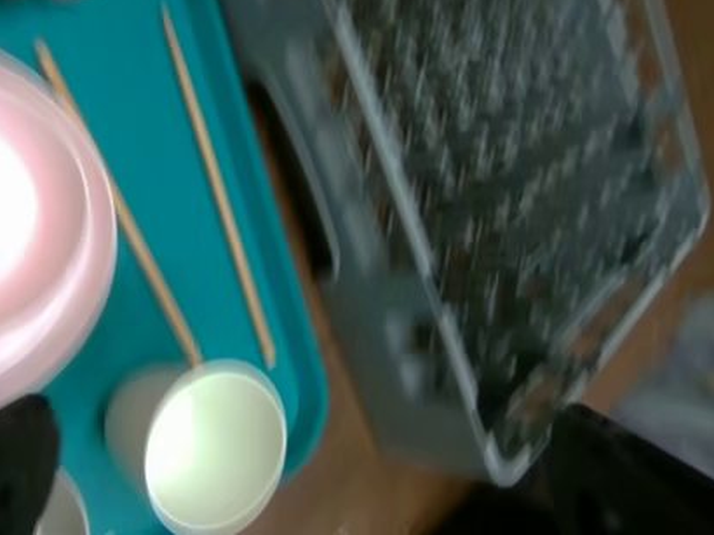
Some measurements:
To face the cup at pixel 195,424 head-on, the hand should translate 5.4 cm to the left and 14.0 cm down.
